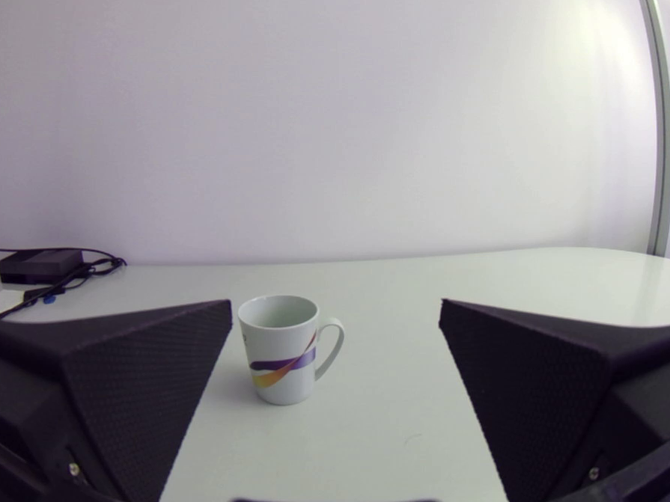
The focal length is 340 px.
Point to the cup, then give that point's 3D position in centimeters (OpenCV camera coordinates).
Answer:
(282,348), at (-4.8, 9.0, 30.3)

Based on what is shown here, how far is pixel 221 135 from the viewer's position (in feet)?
2.33

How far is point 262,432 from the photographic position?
29.1 centimetres

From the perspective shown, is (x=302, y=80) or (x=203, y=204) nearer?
(x=302, y=80)

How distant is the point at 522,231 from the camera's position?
0.87 metres

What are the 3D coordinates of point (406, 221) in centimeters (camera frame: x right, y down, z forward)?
(17.6, -7.0, 81.9)

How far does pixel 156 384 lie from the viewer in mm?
65

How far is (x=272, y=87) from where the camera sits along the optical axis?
69.4cm

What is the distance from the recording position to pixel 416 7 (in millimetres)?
667

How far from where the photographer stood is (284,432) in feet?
0.96

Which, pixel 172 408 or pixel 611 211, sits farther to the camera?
pixel 611 211

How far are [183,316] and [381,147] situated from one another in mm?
743

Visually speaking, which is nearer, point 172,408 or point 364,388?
point 172,408

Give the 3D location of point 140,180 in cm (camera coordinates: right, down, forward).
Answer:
(-47.1, -16.1, 71.4)

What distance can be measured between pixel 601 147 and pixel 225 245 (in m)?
1.20

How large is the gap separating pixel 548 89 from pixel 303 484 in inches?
41.83

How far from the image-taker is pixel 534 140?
2.628 ft

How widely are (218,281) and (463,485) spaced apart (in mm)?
589
